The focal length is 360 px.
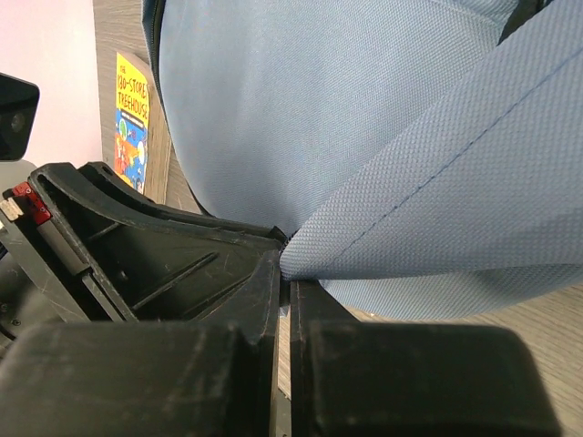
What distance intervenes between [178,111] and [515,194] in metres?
0.24

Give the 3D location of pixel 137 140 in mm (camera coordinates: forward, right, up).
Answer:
(422, -185, 92)

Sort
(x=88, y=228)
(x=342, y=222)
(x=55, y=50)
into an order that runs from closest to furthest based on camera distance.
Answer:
1. (x=342, y=222)
2. (x=88, y=228)
3. (x=55, y=50)

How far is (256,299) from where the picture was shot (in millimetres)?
94

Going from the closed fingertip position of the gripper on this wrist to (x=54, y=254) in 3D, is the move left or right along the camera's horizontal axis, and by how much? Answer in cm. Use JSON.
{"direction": "left", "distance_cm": 10.8}

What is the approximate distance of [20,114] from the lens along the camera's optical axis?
18.4cm

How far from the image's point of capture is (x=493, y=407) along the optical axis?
0.03 metres

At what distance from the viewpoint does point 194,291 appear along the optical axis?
181 millimetres

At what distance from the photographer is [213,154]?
9.75 inches

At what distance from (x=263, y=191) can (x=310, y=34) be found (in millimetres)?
90

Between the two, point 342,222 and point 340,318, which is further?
point 342,222

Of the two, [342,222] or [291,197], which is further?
[291,197]

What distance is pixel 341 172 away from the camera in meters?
0.17

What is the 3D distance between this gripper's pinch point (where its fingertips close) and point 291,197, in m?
0.06

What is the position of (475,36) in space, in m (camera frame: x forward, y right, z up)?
(0.123, 0.064, 0.063)

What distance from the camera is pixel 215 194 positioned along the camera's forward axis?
0.25 metres

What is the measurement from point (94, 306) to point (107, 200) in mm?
50

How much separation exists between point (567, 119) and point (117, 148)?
51.4cm

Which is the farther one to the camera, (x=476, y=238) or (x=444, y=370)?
(x=476, y=238)

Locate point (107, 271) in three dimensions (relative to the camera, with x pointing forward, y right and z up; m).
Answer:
(0.164, -0.086, -0.025)

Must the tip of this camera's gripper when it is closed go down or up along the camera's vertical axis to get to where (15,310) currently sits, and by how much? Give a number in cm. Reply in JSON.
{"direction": "down", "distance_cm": 2.7}

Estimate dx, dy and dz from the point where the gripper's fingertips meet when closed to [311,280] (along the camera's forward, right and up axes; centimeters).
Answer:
(-3.8, 0.9, -0.2)

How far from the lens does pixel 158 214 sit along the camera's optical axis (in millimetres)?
195

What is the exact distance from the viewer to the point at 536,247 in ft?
0.32

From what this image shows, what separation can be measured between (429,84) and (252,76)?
0.11m

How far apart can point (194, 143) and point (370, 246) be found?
0.633 feet

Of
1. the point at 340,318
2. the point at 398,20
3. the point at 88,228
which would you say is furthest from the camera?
the point at 88,228
